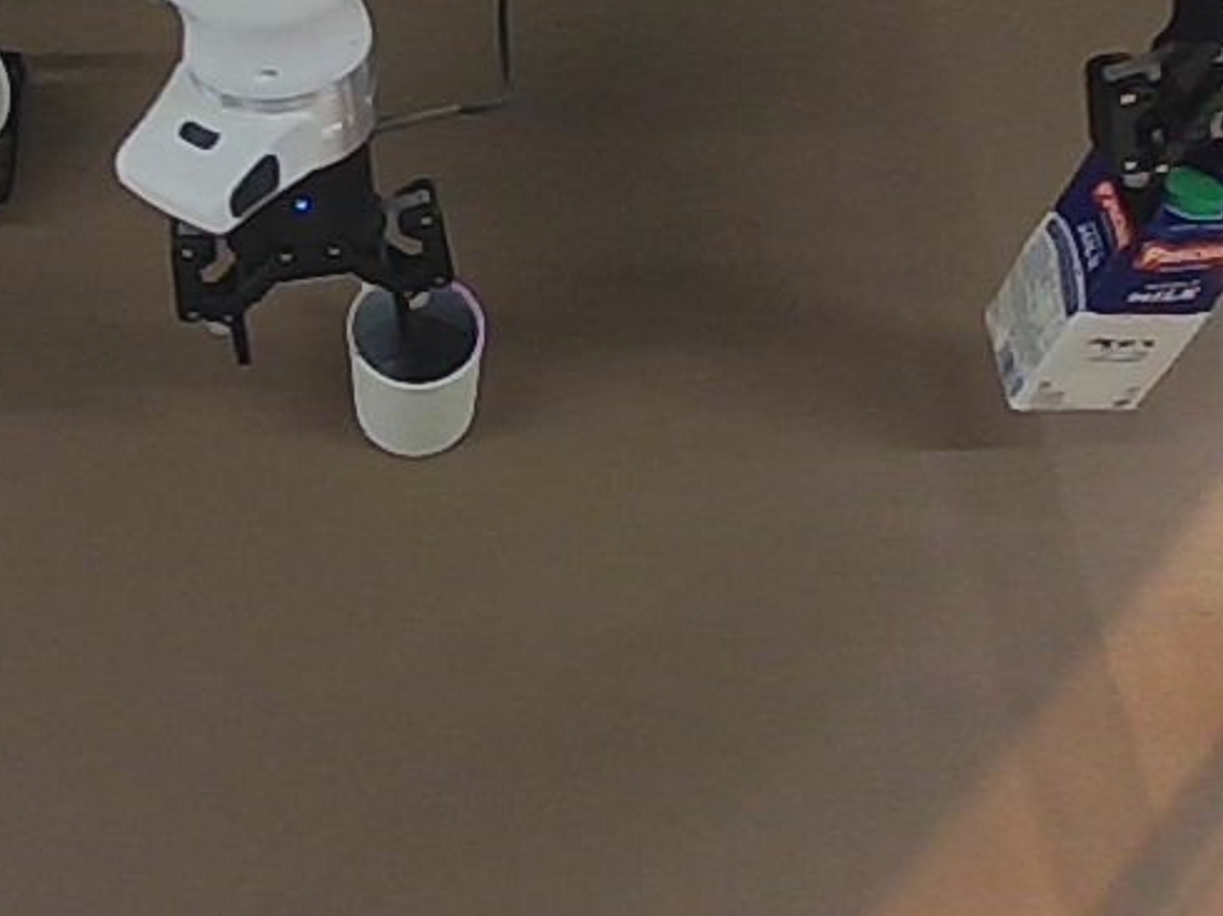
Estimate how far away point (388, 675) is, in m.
0.893
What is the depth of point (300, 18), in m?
0.660
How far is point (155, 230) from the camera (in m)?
1.073
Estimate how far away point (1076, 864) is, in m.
0.838
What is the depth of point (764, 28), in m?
1.202
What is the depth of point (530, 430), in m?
0.989
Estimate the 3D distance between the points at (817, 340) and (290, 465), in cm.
36.2
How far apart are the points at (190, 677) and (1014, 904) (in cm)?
46.9
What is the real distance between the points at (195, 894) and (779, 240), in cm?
57.1
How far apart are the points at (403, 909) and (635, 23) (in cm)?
67.4
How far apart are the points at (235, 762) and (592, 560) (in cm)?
24.2
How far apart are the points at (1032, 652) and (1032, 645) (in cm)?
0.5
